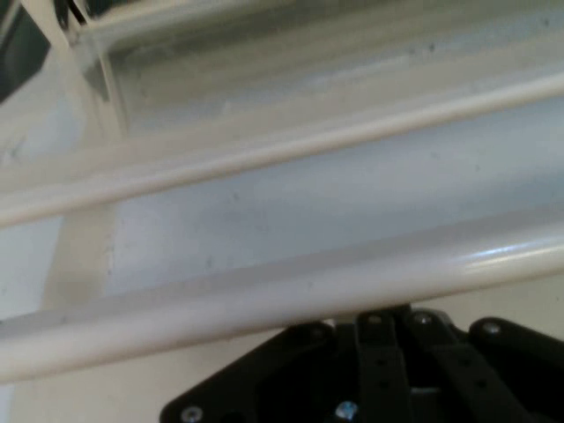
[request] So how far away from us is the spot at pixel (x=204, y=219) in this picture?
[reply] 0.32 m.
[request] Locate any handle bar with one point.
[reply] (x=264, y=299)
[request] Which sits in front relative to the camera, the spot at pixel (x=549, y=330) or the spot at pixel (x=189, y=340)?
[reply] The spot at pixel (x=189, y=340).
